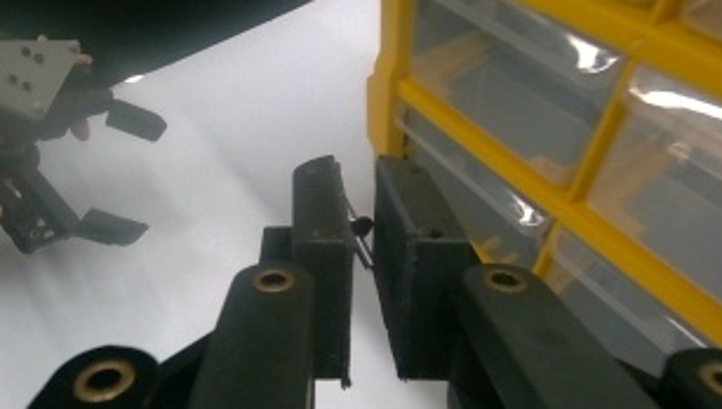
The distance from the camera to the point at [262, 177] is 16.6 inches.
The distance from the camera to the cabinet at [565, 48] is 7.9 inches.
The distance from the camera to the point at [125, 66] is 20.5 inches.
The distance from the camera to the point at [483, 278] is 3.0 inches.
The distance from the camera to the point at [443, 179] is 13.5 inches.
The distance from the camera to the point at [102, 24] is 19.1 inches.
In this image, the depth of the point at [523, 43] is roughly 8.2 inches.
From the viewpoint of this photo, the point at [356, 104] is 18.5 inches away.
